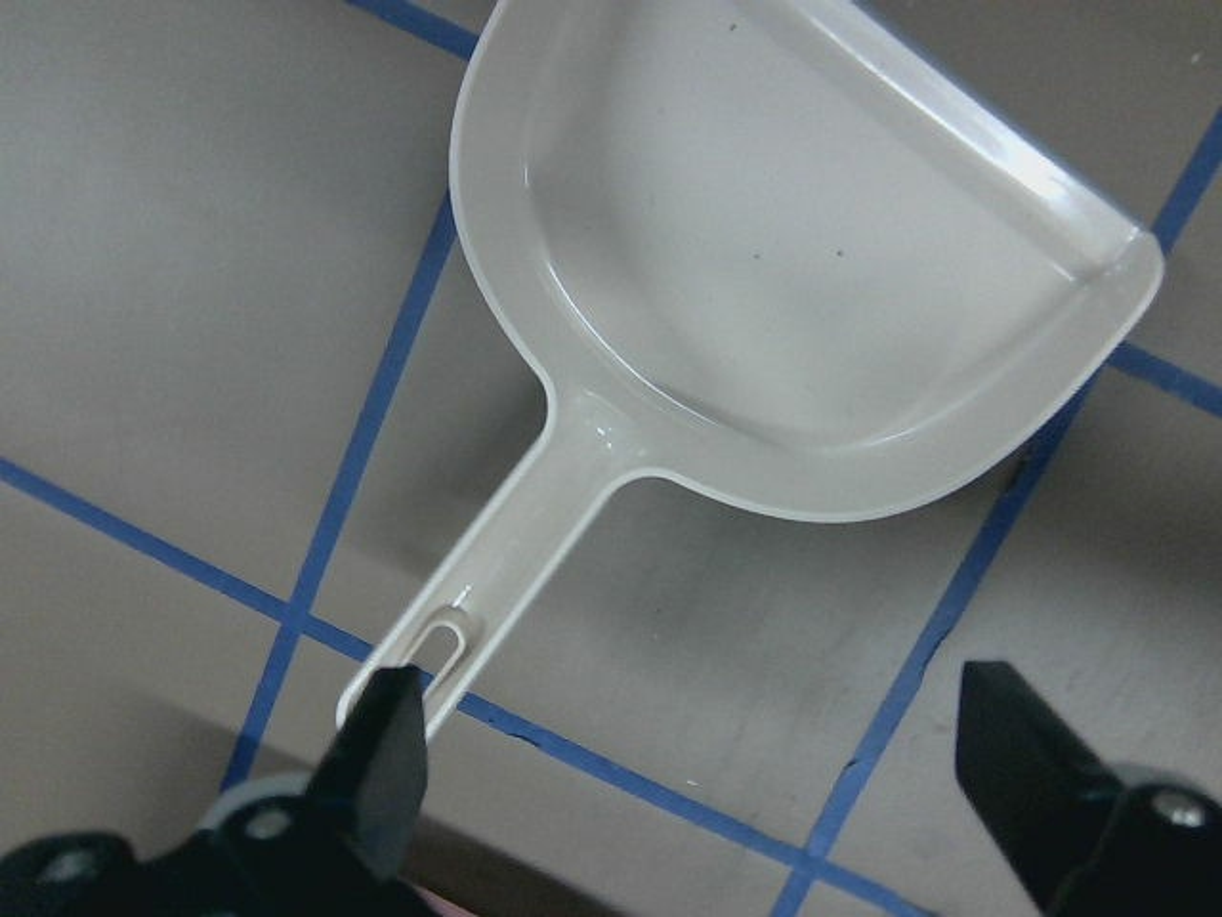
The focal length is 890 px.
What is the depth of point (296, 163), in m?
0.347
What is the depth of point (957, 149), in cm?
31.5
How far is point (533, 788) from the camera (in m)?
0.384
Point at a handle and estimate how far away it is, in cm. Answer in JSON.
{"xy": [583, 457], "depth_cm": 32.0}
